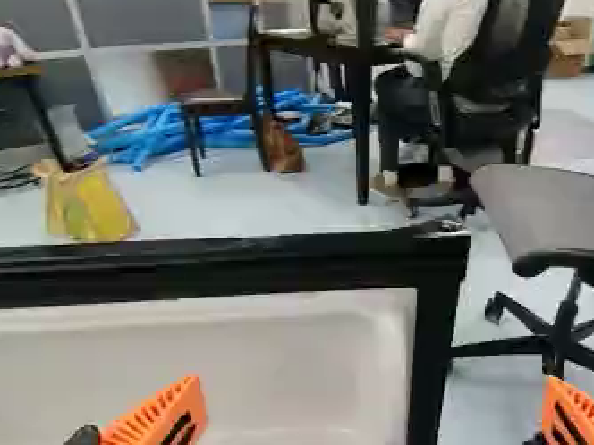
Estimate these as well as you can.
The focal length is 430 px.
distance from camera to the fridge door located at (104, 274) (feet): 1
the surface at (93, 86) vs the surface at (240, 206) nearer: surface at (240, 206)
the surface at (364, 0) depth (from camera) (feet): 6
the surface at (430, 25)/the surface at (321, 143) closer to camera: surface at (430, 25)
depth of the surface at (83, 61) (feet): 11
